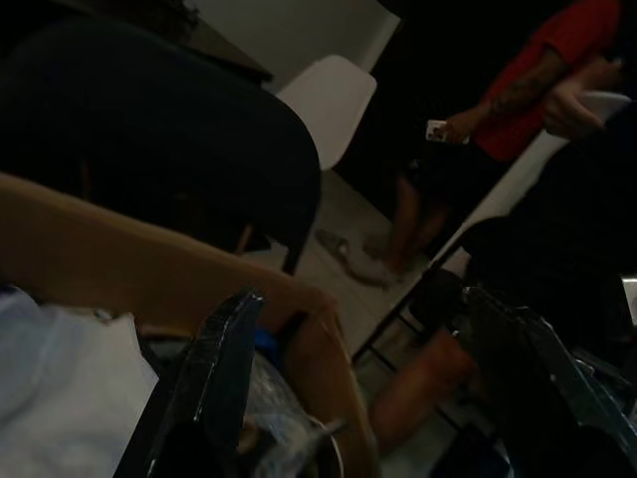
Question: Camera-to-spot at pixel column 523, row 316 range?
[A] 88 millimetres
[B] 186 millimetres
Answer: [A] 88 millimetres

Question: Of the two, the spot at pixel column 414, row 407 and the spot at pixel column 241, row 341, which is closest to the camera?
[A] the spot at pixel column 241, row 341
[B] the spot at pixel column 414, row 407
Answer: [A] the spot at pixel column 241, row 341

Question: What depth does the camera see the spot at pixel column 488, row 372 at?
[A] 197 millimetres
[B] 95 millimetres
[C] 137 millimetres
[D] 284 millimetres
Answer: [B] 95 millimetres

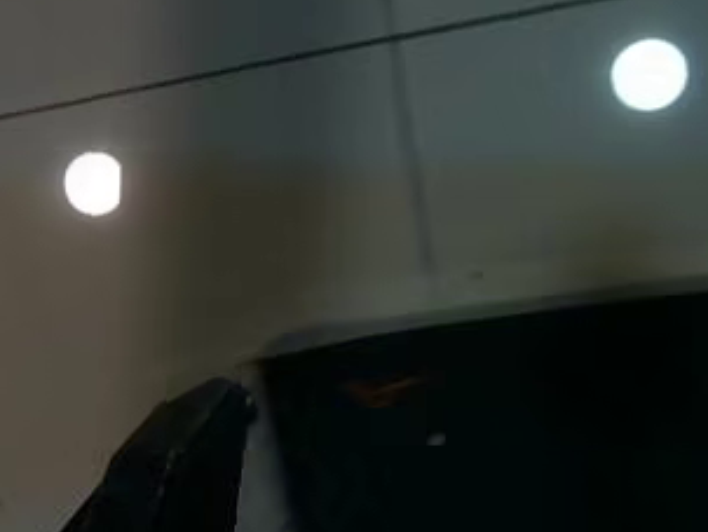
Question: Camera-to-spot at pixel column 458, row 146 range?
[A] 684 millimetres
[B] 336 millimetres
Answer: [A] 684 millimetres

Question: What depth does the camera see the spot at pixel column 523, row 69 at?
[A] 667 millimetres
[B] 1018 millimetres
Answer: [A] 667 millimetres

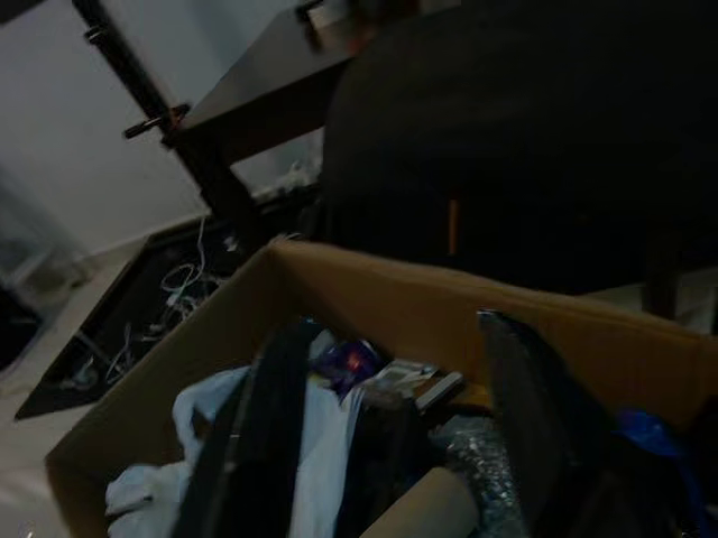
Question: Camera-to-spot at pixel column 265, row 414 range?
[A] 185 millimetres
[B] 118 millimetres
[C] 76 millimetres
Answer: [C] 76 millimetres

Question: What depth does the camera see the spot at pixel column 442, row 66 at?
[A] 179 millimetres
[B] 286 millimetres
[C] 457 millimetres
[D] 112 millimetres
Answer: [C] 457 millimetres

